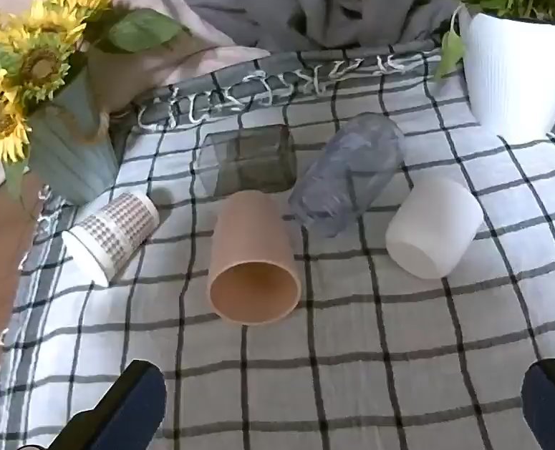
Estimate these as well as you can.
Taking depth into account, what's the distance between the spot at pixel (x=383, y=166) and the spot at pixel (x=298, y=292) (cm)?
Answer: ~19 centimeters
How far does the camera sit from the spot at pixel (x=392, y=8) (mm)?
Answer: It's 491 millimeters away.
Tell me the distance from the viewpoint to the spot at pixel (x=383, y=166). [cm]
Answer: Somewhere near 46 centimeters.
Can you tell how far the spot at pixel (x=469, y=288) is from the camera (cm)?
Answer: Looks like 34 centimeters.
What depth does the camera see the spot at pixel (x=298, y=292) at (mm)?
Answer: Maybe 349 millimeters.
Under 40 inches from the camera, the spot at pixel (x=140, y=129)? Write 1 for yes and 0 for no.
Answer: 1
